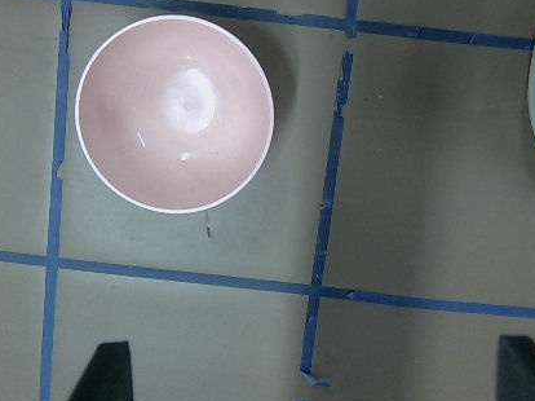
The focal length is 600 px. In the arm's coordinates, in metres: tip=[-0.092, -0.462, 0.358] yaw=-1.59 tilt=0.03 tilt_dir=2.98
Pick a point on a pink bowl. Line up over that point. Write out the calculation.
Pink bowl: pixel (175, 106)
Where the gripper would land: (282, 148)
Gap right in the picture ≈ -0.089 m
Gap up in the picture ≈ 0.039 m
Picture right, in the arm's axes = (cos(yaw), sin(yaw)) = (cos(-1.59), sin(-1.59)) = (-0.019, -1.000)
Picture up, in the arm's axes = (-sin(yaw), cos(yaw)) = (1.000, -0.019)
Move = gap right × picture right + gap up × picture up = -0.089 × (-0.019, -1.000) + 0.039 × (1.000, -0.019) = (0.041, 0.088) m
Target = tip + move = (-0.092, -0.462) + (0.041, 0.088) = (-0.051, -0.374) m
Distance to move = √(0.041² + 0.088²) = 0.097 m
Lined up before moving (within 0.02 m)? 0.097 ≥ 0.02, so no
